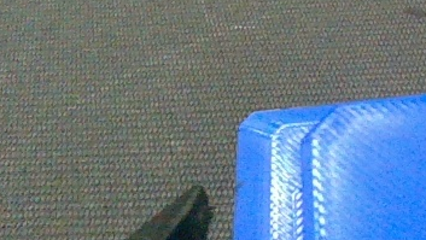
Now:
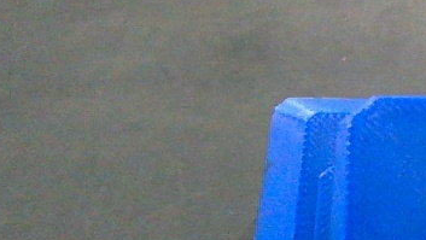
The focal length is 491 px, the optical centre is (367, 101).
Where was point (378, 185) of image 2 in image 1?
moved
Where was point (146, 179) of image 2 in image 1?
[106, 0]
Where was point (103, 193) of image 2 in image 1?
[13, 28]
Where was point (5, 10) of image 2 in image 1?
out of view
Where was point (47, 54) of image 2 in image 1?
out of view
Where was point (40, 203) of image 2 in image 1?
out of view
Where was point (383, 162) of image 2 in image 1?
moved
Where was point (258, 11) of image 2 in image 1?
out of view
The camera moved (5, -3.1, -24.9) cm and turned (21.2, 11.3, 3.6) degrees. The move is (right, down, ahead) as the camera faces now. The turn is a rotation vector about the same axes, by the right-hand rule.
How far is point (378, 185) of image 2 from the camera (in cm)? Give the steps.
Match in image 1: it moved, so can't triangulate
Estimated depth ≈ 6.6 cm
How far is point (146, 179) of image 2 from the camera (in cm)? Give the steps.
Match in image 1: (106, 0)
Lens distortion: small
With the camera's turn undone = (106, 0) rotated by (-21.2, -11.3, -3.6) degrees = (-36, 206)
Parallax in x = -36 - 146 = -182 px
Pixels from centre = -36 - 367 = -403 px
Depth = (focal length · move right - pixels from centre · move ahead) / parallax = (491 · 5 - (-403) · (-24.9)) / (-182) = (2455 - 10034.7) / (-182) = -7579.7 / (-182) = 41.6 cm
